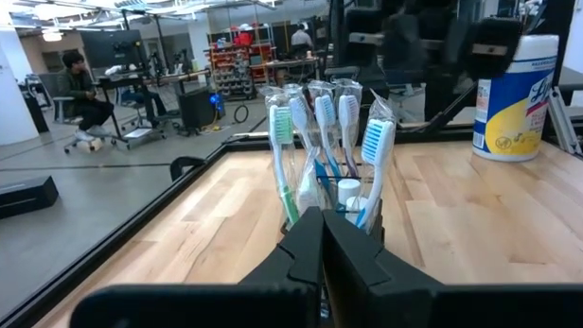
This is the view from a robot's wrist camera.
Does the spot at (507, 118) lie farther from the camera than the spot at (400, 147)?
No
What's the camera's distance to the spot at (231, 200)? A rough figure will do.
Maybe 53 centimeters.
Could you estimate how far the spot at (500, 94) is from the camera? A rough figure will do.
About 52 centimeters.
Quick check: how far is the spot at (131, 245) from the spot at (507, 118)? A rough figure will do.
Straight line: 65 centimeters.
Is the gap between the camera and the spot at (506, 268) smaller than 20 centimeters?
No
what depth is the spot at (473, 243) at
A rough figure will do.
Maybe 37 centimeters.
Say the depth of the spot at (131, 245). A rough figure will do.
Its depth is about 44 centimeters.
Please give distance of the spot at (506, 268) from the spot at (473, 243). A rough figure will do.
That's roughly 5 centimeters.
